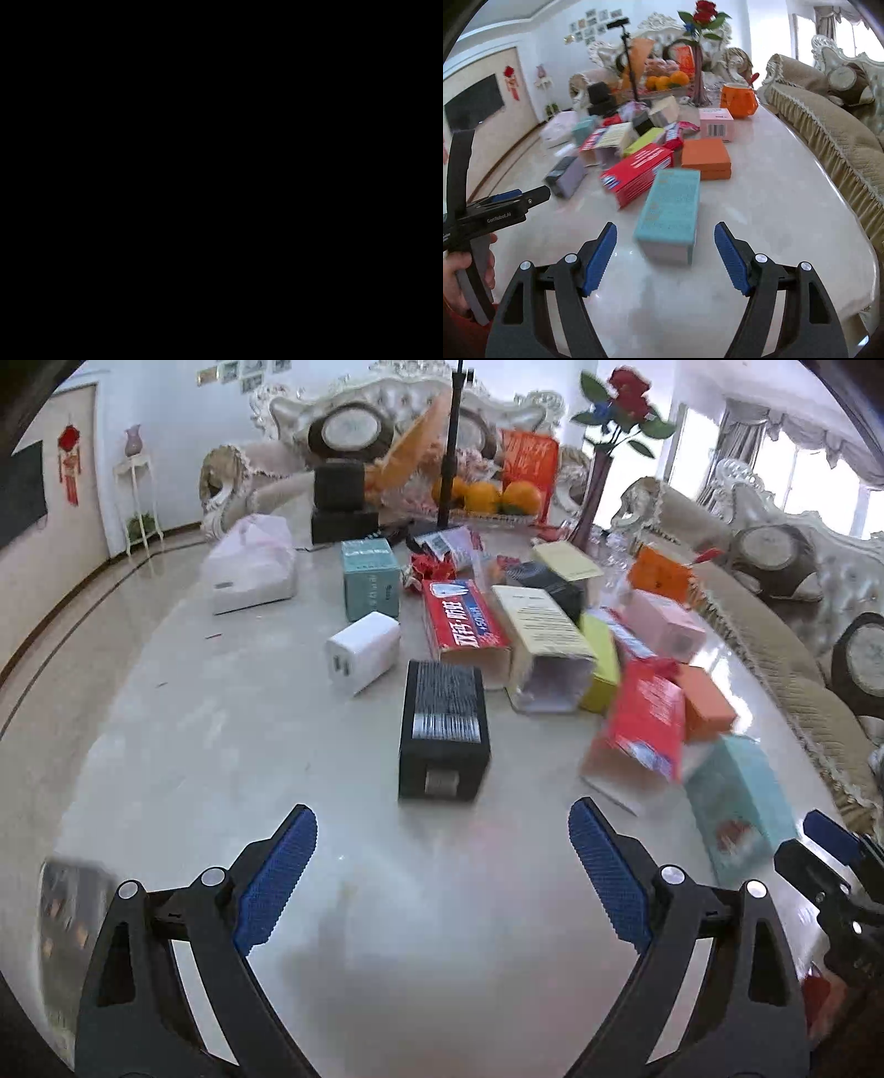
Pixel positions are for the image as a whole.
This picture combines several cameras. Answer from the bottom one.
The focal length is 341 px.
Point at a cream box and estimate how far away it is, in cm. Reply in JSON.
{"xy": [544, 637], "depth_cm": 20.1}
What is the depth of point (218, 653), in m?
0.233
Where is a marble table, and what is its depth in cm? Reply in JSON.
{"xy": [221, 747], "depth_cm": 17.3}
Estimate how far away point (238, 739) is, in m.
0.178
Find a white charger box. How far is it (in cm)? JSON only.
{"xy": [362, 653], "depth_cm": 19.5}
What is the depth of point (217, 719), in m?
0.187
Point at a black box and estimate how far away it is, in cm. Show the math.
Pixel: (445, 728)
Edges: (401, 729), (488, 734)
Apparent size = √((488 − 401)² + (734 − 729)²) = 87 px
Real size ≈ 3.8 cm
Distance = focal length × real size ÷ apparent size = 341 × 3.8 ÷ 87 = 14.9 cm
